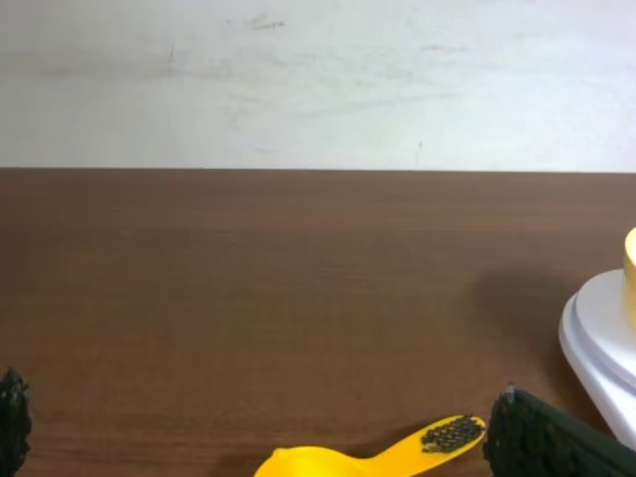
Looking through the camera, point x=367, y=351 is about 353 millimetres away.
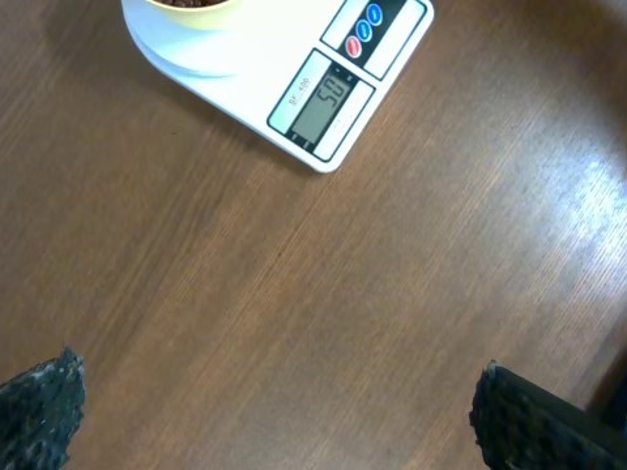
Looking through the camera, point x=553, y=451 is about 76 millimetres away.
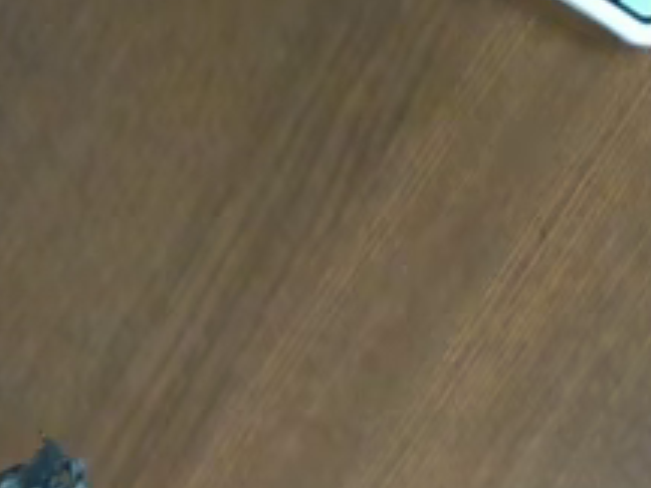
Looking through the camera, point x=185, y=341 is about 355 millimetres away.
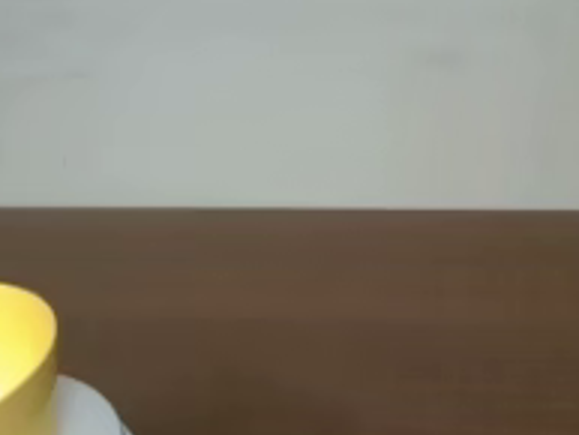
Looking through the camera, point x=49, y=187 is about 696 millimetres away.
